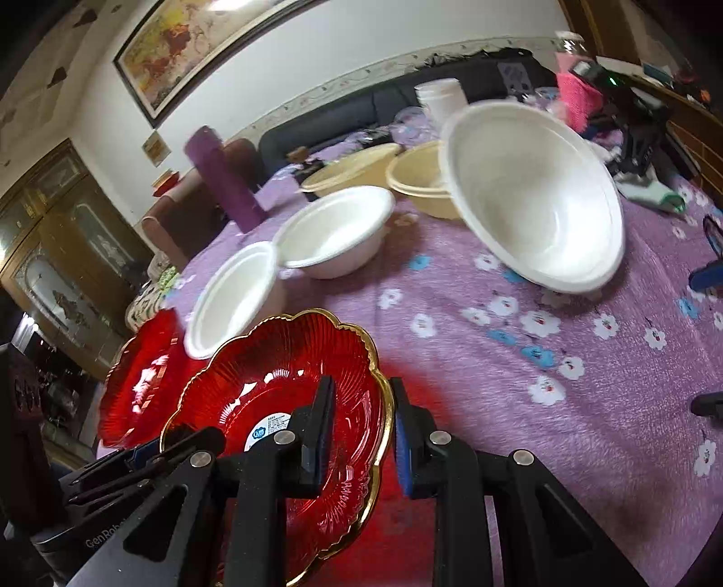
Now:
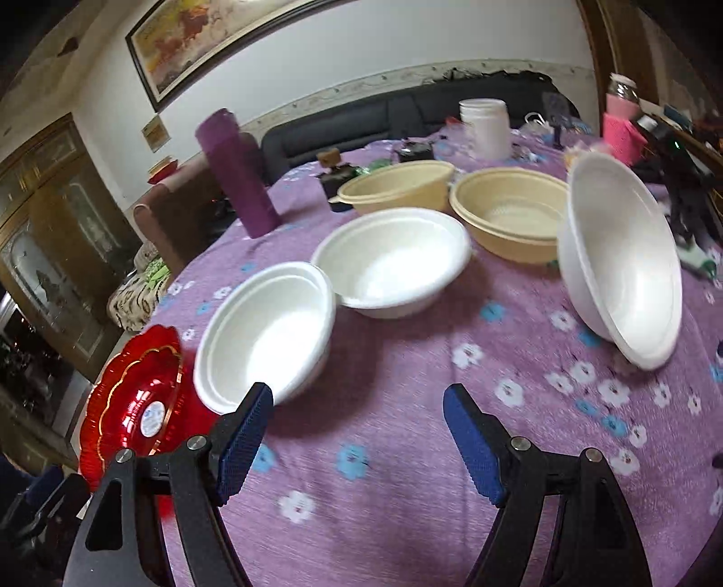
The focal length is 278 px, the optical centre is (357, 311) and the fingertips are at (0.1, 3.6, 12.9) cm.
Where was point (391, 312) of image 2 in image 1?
[328, 270]
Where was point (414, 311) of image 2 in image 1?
[349, 269]
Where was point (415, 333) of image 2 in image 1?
[352, 286]
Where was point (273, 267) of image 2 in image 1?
[244, 249]
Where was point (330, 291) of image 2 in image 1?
[276, 258]
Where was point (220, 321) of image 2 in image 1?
[207, 297]
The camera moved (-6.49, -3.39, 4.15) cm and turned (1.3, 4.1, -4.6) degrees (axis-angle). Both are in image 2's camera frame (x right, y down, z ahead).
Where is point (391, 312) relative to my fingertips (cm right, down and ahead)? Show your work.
In image 1: (328, 270)
Lens distortion: small
Corrected for the turn = (328, 270) rotated by (-1.3, -4.1, 4.6) degrees = (311, 273)
Disparity in x = 311 - 391 = -80 px
Pixels from centre = 311 - 357 = -46 px
Depth = (focal length * move right - pixels from centre * move ahead) / disparity = (278 * (-6.49) - (-46) * 4.15) / (-80) = (-1804.22 - (-190.9)) / (-80) = -1613.32 / (-80) = 20.2 cm
Right of the camera = (x - centre x) * depth / focal length = (391 - 357) * 20.2 / 278 = 2.5 cm
Down from the camera = (y - centre y) * depth / focal length = (312 - 311) * 20.2 / 278 = 0.1 cm
Offset = (right, down, depth) - fingertips = (2.5, 0.1, 20.2) - (0.1, 3.6, 12.9) = (2.4, -3.5, 7.3) cm
If I closed now, would that point be between the fingertips? no
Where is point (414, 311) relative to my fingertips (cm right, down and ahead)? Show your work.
In image 1: (349, 269)
Lens distortion: small
Corrected for the turn = (349, 269) rotated by (-1.3, -4.1, 4.6) degrees = (332, 274)
Disparity in x = 332 - 414 = -82 px
Pixels from centre = 332 - 357 = -25 px
Depth = (focal length * move right - pixels from centre * move ahead) / disparity = (278 * (-6.49) - (-25) * 4.15) / (-82) = (-1804.22 - (-103.75)) / (-82) = -1700.47 / (-82) = 20.7 cm
Right of the camera = (x - centre x) * depth / focal length = (414 - 357) * 20.7 / 278 = 4.2 cm
Down from the camera = (y - centre y) * depth / focal length = (311 - 311) * 20.7 / 278 = 0.0 cm
Offset = (right, down, depth) - fingertips = (4.2, 0.0, 20.7) - (0.1, 3.6, 12.9) = (4.1, -3.6, 7.8) cm
If I closed now, would that point be between the fingertips? no
